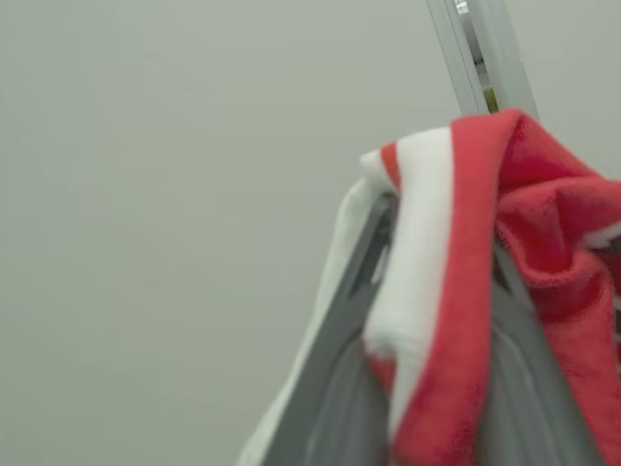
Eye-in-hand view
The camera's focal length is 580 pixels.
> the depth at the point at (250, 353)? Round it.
55 cm
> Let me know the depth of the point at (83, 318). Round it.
55 cm
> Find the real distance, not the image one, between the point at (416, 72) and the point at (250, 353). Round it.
30 cm
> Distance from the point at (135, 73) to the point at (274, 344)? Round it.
27 cm
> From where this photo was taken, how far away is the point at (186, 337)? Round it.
55 cm
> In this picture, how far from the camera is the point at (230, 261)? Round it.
55 cm
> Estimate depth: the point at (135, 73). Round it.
54 cm
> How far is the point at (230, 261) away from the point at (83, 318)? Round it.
13 cm
